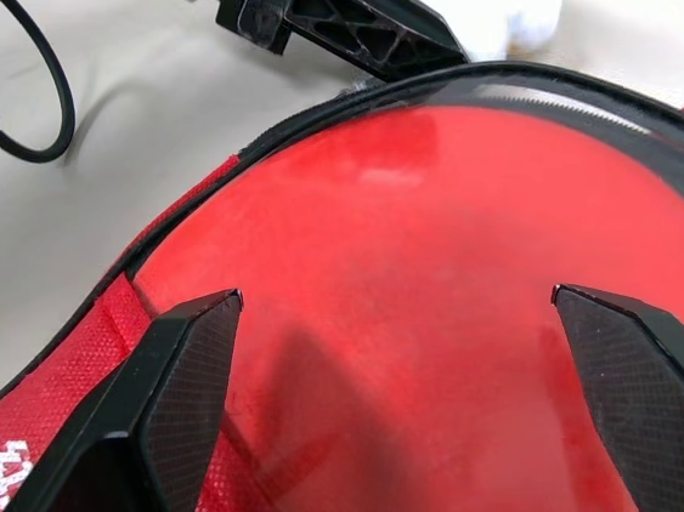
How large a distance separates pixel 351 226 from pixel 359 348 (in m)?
0.038

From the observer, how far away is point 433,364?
11.3 centimetres

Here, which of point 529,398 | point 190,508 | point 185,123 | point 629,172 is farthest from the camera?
point 185,123

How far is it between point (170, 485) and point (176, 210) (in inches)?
4.21

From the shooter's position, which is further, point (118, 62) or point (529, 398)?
point (118, 62)

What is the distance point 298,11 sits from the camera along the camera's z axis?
0.167 m

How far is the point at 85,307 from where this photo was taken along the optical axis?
138mm

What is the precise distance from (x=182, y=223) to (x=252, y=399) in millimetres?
64

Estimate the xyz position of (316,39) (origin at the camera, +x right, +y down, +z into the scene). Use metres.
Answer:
(-0.009, -0.078, 0.174)

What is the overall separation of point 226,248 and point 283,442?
2.22 inches

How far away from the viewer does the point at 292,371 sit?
11.6 cm

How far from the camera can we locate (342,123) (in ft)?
0.548

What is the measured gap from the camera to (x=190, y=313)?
0.270 feet

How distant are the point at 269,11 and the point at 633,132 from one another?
5.05 inches

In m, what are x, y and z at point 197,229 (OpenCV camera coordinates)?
(-0.043, -0.008, 0.142)

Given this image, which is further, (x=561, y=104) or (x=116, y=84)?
(x=116, y=84)

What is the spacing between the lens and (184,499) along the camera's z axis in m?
0.070

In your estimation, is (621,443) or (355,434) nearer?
(621,443)

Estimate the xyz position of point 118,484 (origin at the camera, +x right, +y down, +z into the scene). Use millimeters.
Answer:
(-29, 29, 60)

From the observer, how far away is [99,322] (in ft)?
0.418

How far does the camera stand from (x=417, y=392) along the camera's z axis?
110 mm

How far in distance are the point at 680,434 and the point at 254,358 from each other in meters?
0.086

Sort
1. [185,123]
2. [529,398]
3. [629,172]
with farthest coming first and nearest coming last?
[185,123], [629,172], [529,398]
